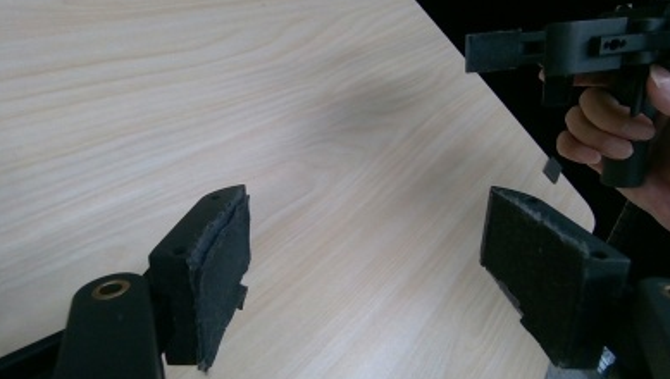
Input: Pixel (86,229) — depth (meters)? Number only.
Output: 0.186
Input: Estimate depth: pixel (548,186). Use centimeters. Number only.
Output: 44.5
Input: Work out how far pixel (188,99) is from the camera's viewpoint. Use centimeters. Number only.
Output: 25.1
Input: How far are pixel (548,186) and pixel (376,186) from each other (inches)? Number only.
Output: 10.4
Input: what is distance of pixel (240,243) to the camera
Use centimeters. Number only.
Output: 9.5
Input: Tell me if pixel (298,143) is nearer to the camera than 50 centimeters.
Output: Yes
